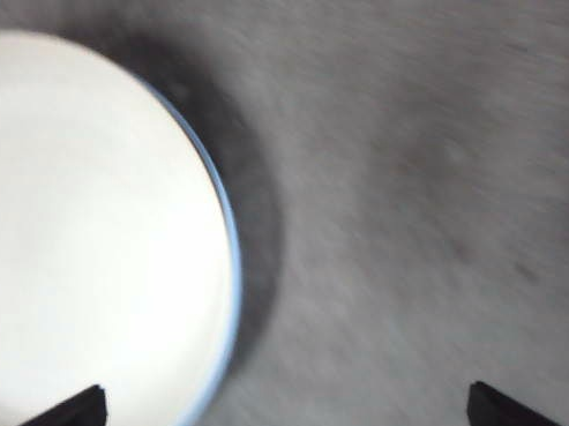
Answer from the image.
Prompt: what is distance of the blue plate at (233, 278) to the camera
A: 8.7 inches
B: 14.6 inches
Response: A

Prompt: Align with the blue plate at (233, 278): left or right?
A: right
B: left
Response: B

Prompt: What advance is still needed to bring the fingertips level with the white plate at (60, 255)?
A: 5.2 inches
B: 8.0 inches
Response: A

